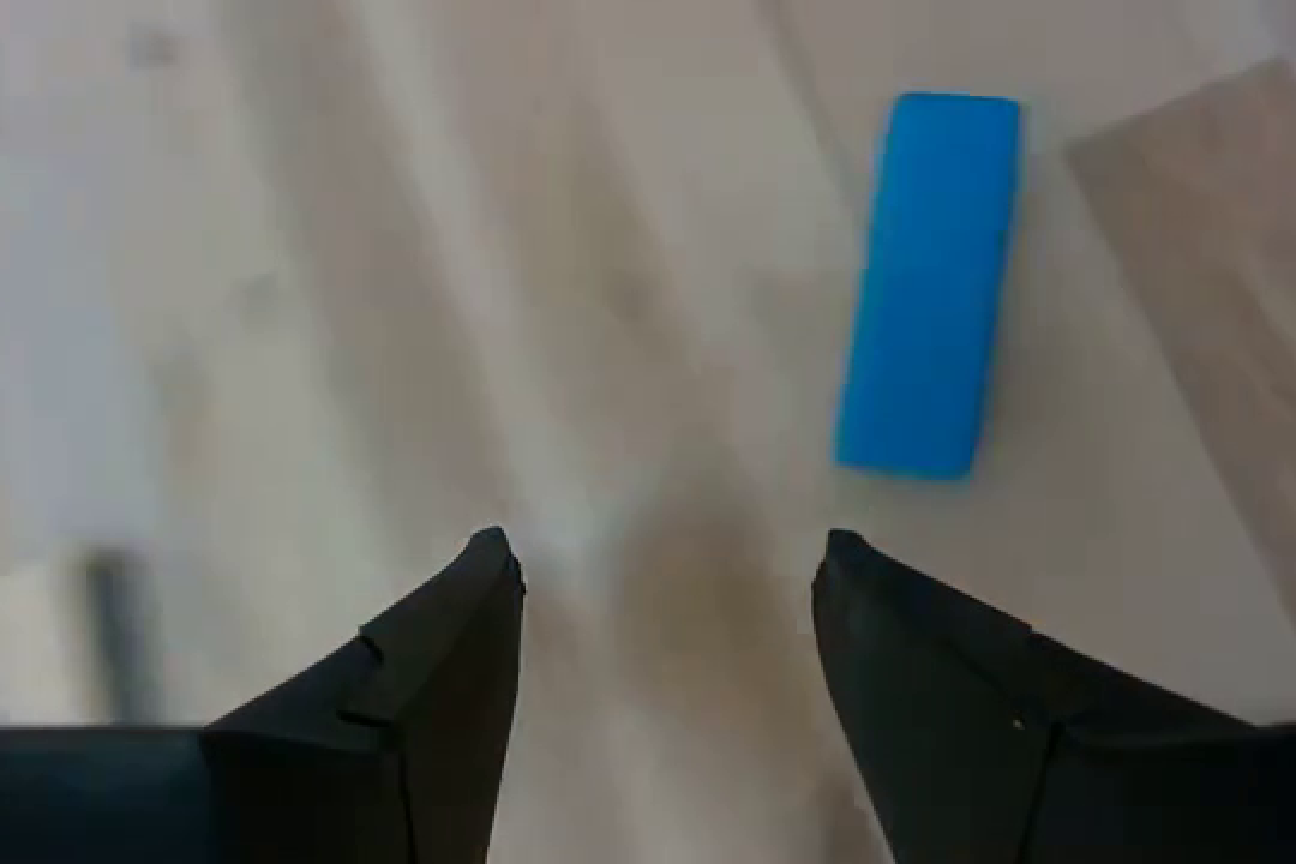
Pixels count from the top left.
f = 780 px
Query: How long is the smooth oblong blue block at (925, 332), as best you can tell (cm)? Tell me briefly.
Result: Somewhere around 7.6 cm.
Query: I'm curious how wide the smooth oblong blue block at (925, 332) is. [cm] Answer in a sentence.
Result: It's about 2.6 cm across.
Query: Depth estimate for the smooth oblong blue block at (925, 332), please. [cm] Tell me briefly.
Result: About 15.1 cm.
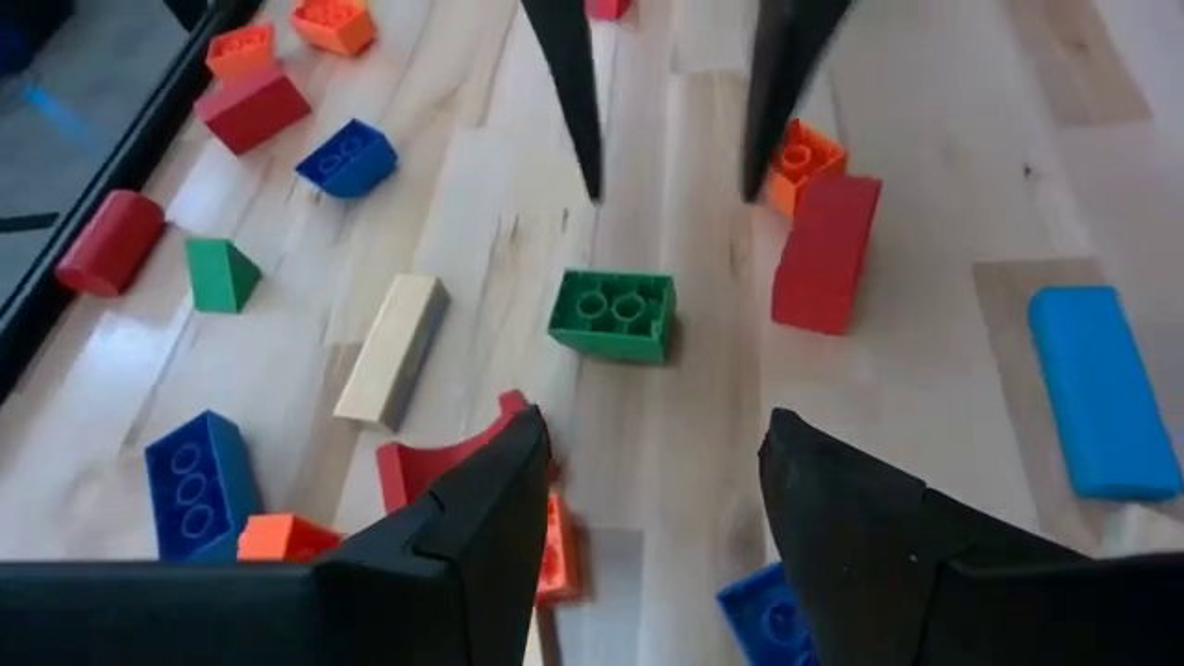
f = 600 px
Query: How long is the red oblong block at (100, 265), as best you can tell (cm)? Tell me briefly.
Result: Somewhere around 6.6 cm.
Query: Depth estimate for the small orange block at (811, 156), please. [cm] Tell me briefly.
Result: About 26.9 cm.
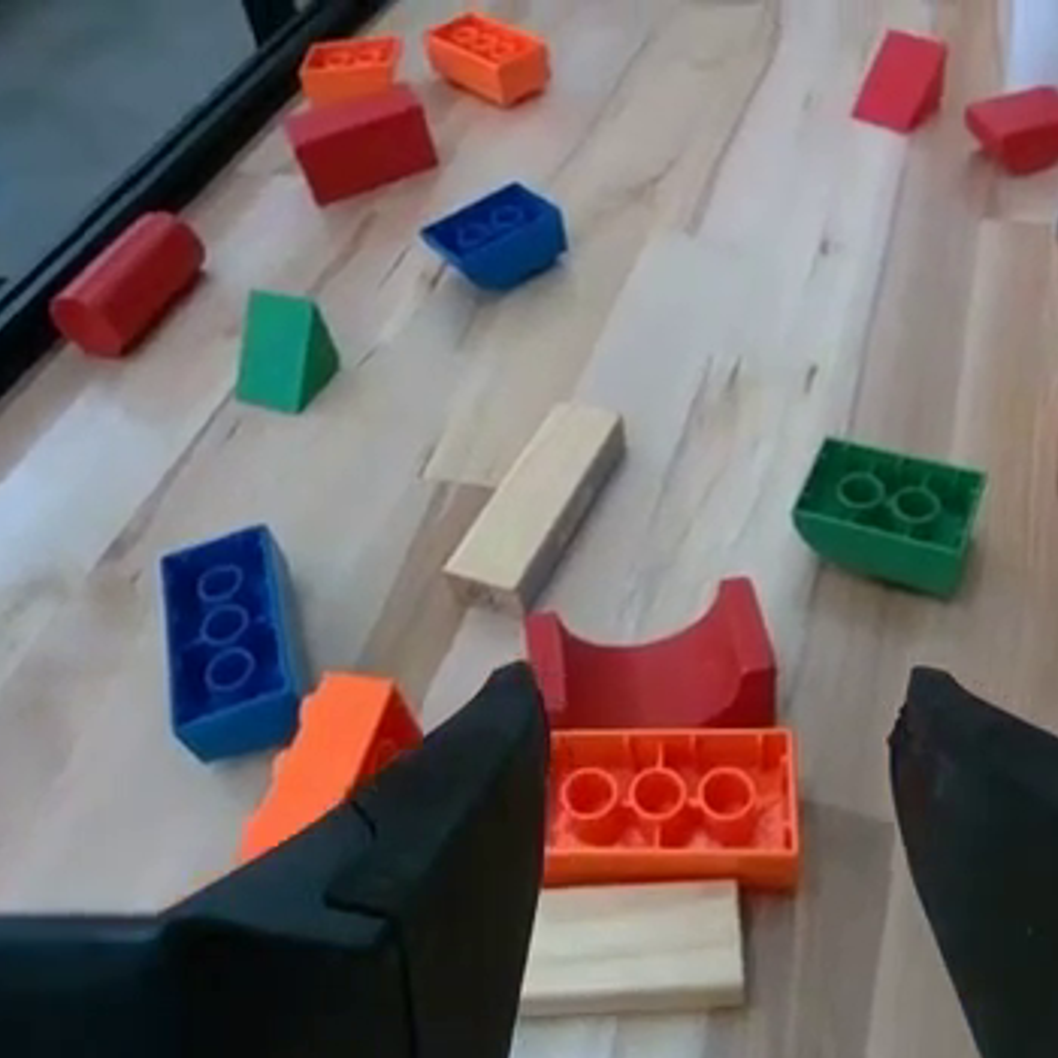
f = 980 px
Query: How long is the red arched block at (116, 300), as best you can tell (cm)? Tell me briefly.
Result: Somewhere around 6.5 cm.
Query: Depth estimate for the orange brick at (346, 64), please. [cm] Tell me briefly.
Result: About 48.5 cm.
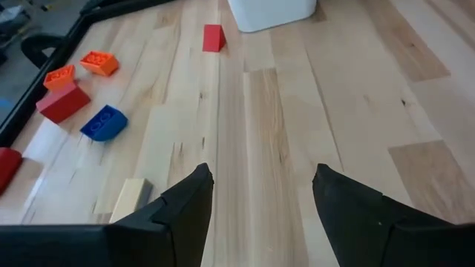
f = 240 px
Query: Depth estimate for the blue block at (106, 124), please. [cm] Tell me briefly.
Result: About 29.8 cm.
